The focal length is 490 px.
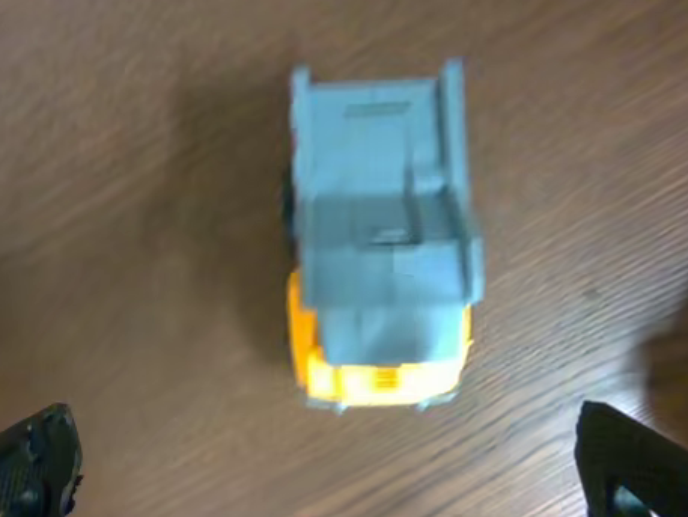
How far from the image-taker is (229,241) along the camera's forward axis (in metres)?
0.197

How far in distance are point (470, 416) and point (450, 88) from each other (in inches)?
5.01

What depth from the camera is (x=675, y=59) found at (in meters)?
0.207

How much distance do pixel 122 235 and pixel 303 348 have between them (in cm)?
9.4

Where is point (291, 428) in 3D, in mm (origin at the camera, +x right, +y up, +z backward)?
(-21, -68, -195)

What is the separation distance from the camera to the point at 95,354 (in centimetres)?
19.3

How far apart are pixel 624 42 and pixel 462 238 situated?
0.474 feet

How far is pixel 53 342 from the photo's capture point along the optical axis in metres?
0.193

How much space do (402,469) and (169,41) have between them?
7.89 inches

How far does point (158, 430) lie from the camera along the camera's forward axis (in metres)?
0.193

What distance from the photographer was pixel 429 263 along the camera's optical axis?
0.125 m

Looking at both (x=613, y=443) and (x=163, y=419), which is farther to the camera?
(x=163, y=419)

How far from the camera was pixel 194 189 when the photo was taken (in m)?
0.198

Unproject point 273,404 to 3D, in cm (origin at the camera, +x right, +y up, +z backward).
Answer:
(-2.9, -5.9, -19.5)

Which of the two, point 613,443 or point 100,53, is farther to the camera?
point 100,53

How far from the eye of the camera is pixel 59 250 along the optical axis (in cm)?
19.5

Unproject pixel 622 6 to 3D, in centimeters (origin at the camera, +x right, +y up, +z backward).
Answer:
(11.5, 10.5, -20.8)

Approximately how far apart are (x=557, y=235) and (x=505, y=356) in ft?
0.174

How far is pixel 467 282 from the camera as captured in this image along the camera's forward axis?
0.124 m

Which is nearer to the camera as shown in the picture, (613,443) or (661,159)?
(613,443)

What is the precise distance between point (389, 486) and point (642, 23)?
0.215 metres
